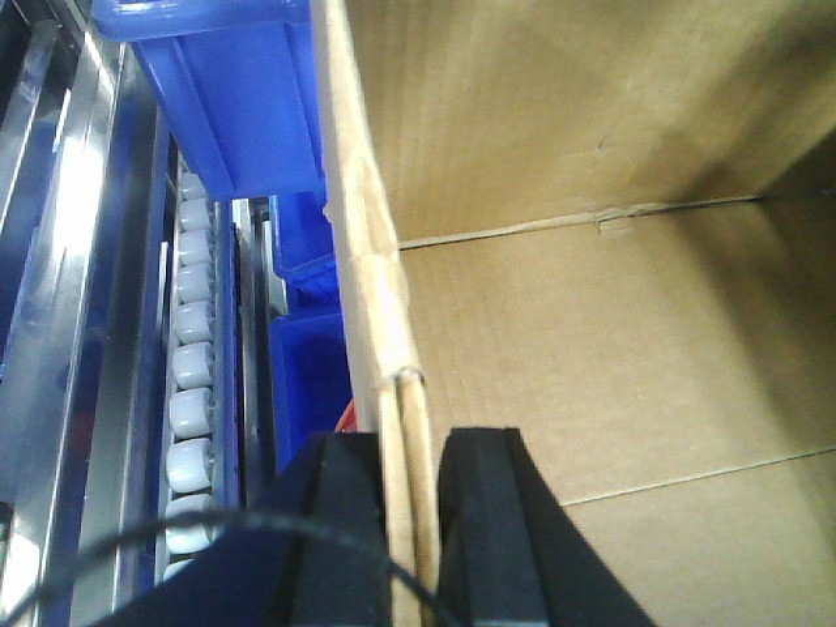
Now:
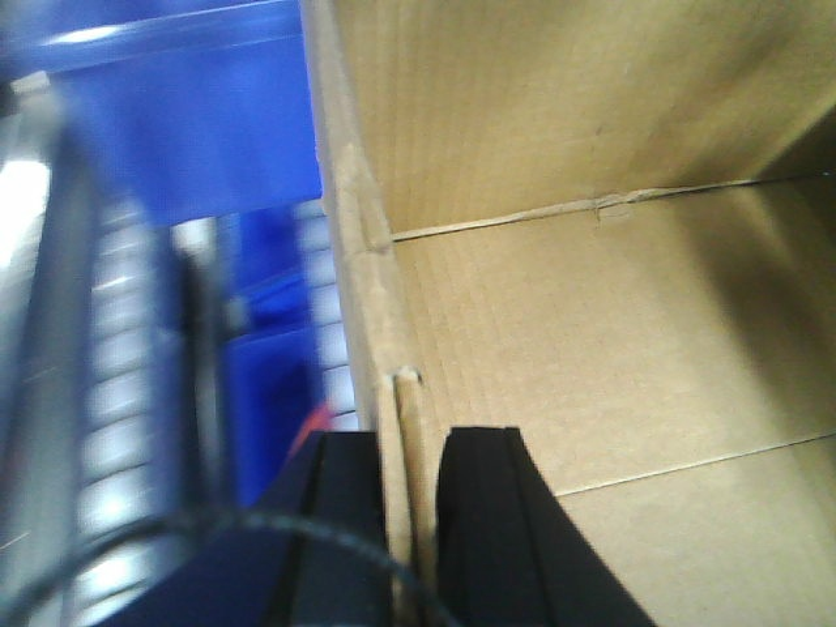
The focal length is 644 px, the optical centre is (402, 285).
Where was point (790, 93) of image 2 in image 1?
out of view
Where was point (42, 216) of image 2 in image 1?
[103, 193]
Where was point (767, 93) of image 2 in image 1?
out of view
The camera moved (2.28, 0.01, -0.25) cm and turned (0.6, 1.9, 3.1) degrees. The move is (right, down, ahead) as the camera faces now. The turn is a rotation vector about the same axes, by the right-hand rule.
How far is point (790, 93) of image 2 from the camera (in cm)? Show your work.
In image 1: out of view, so can't triangulate
Depth ≈ 31.2 cm
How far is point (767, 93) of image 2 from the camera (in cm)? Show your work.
In image 1: out of view, so can't triangulate
Depth ≈ 31.0 cm
